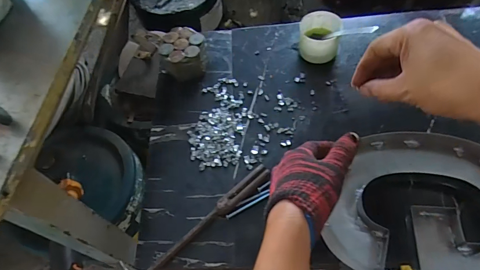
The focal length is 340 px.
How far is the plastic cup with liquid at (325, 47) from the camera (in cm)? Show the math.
Endpoints: (320, 10), (320, 63)
Actual span ≈ 8.7 cm
Apparent span = 63 − 10 = 53 px
Depth = focal length × actual span ÷ apparent span = 340 × 8.7 ÷ 53 = 55.8 cm
